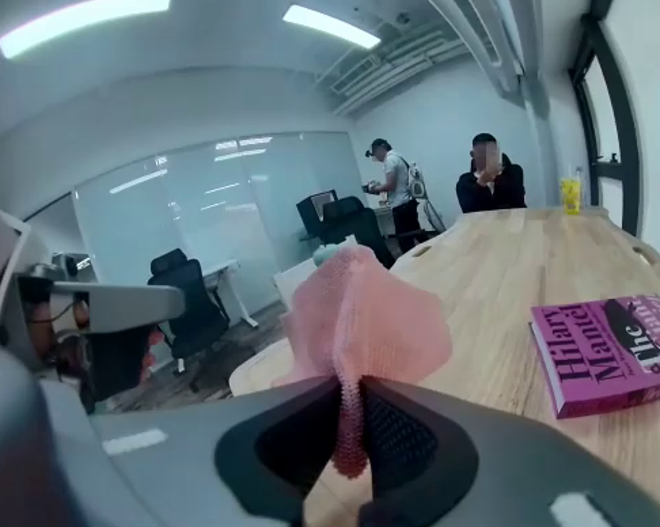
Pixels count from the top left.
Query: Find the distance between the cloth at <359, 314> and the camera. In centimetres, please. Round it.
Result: 10 cm
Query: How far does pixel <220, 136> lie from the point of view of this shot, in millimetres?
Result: 2471 mm
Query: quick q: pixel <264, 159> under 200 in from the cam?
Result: yes
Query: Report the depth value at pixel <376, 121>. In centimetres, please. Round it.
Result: 341 cm
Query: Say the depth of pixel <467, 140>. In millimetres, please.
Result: 2406 mm
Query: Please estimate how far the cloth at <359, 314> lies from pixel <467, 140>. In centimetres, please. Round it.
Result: 358 cm
